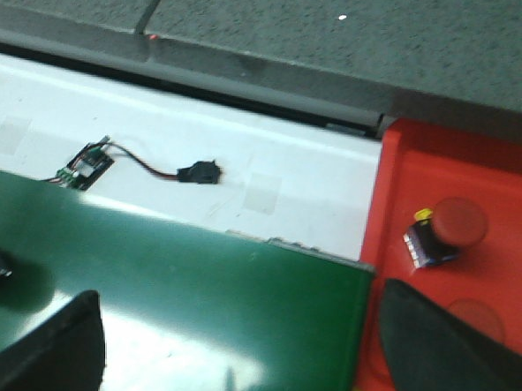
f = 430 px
Q: Which way does the red tray at [430, 163] need to move, left or right, to be horizontally centred in the photo?
A: left
Q: For reaching the red tray at [430, 163], does the red button go up or down in the picture?
A: up
Q: right or left: gripper position relative to the red button in the photo?
A: left
